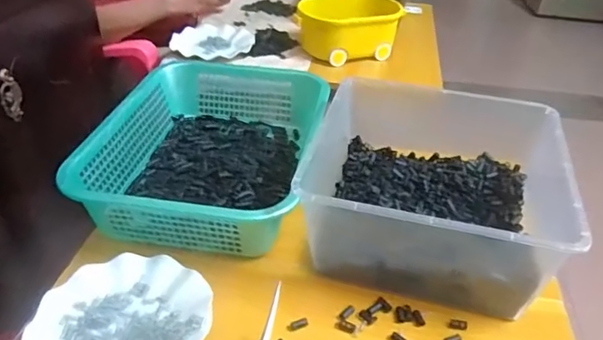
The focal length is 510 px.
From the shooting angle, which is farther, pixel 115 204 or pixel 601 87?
pixel 601 87

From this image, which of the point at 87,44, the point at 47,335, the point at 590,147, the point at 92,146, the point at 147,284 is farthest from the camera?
the point at 590,147

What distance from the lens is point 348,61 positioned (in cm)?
112.1

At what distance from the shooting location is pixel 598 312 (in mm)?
1150

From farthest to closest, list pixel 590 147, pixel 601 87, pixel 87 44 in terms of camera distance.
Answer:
pixel 601 87 → pixel 590 147 → pixel 87 44

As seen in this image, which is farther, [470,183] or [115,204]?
[470,183]

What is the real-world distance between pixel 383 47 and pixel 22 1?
0.706 m

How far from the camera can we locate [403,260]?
61.1 centimetres

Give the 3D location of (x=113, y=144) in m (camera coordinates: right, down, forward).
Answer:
(-0.266, -0.036, 0.723)

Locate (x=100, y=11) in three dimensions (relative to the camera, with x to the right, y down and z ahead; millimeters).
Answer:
(-426, -336, 1082)

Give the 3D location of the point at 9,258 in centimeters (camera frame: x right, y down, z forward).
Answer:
(-50.9, 15.5, 89.1)

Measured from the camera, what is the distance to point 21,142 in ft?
2.879

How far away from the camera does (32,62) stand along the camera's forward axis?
0.867m

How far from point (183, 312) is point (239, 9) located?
40.18 inches

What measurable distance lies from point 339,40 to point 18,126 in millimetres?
643

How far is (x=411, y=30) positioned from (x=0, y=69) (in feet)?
3.234

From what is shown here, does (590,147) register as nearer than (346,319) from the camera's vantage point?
No

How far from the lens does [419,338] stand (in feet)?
1.825

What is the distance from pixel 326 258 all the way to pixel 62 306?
0.303m

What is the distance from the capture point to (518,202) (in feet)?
2.269

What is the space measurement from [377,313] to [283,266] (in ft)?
0.425

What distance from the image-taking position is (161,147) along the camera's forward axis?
2.700ft

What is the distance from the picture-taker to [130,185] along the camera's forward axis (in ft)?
2.448
